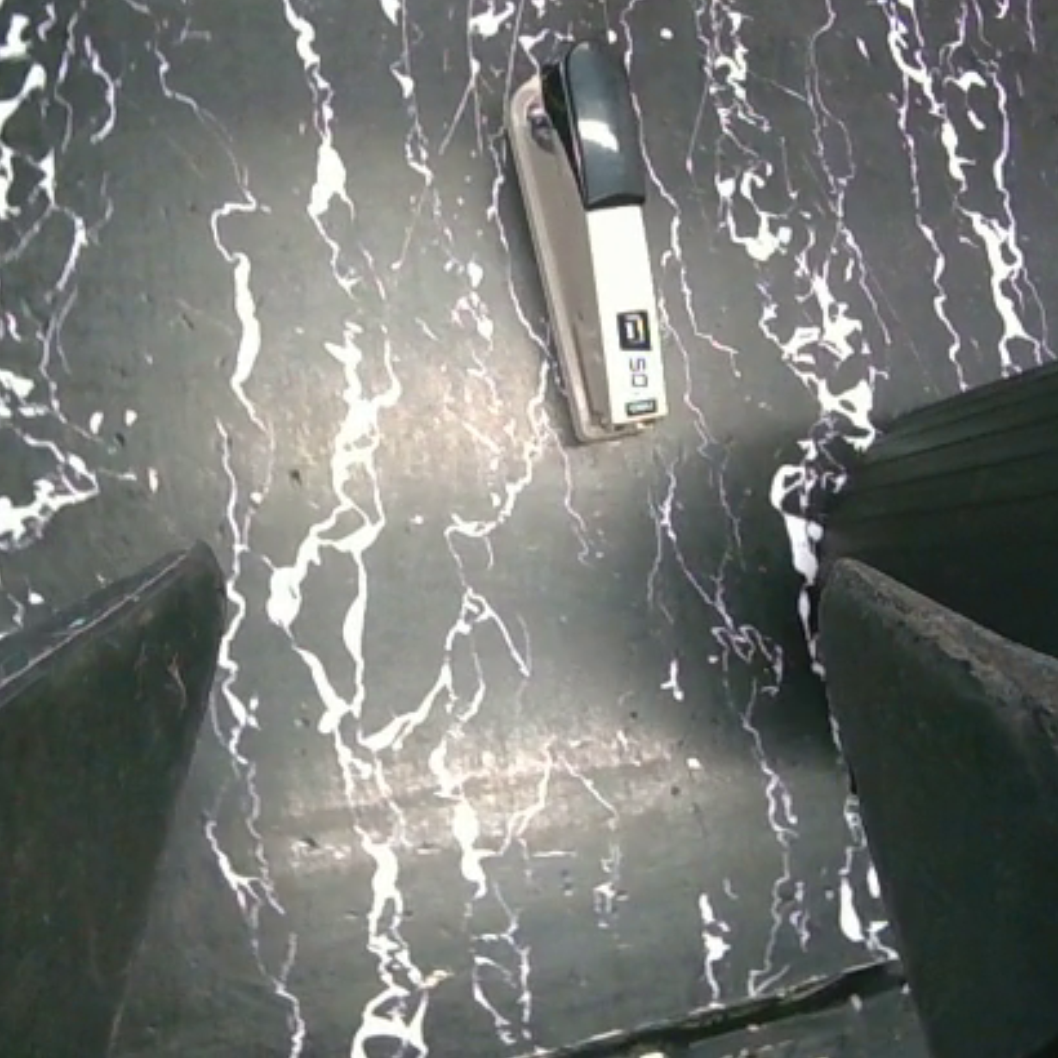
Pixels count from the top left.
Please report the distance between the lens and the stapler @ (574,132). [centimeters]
Looks like 37.1 cm.
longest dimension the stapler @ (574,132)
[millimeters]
It's 141 mm long.
